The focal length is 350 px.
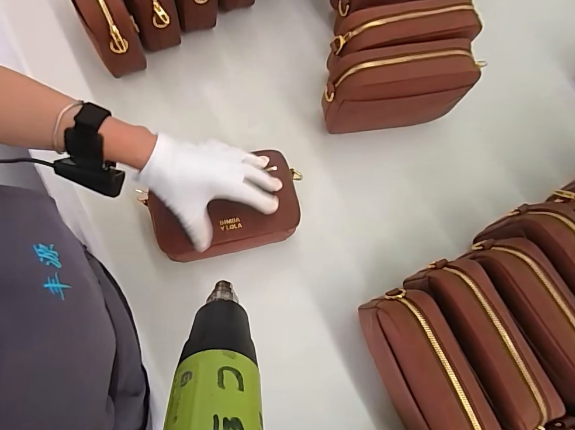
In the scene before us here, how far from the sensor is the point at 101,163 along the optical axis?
1.239 ft

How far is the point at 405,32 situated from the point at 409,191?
0.708ft

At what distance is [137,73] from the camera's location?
56.7 centimetres

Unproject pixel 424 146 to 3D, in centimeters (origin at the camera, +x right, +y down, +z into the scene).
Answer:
(21.1, -10.5, 57.9)

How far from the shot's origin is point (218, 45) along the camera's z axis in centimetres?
59.8

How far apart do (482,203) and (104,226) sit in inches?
22.37

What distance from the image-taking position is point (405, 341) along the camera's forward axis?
0.382 m

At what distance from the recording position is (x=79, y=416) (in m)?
0.209

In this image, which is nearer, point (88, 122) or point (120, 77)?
point (88, 122)

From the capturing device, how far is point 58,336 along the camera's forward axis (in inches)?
7.96

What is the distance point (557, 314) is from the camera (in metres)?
0.391

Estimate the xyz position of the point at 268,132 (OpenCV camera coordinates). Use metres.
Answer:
(-0.032, -0.131, 0.577)

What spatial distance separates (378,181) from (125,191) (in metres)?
0.378

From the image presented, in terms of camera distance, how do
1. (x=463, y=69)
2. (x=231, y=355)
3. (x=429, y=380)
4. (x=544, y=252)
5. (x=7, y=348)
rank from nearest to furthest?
1. (x=7, y=348)
2. (x=231, y=355)
3. (x=429, y=380)
4. (x=544, y=252)
5. (x=463, y=69)

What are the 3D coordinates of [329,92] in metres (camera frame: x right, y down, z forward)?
(0.055, -0.163, 0.492)

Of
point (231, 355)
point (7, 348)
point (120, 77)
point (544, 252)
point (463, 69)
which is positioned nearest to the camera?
point (7, 348)

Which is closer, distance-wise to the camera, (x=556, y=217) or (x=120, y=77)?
(x=556, y=217)

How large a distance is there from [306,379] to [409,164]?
14.05 inches

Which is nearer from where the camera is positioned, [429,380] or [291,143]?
[429,380]

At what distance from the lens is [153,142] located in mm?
380

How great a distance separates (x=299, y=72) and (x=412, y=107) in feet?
0.636

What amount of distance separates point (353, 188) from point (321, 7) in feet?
1.079

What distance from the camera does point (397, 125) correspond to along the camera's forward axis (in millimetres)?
581
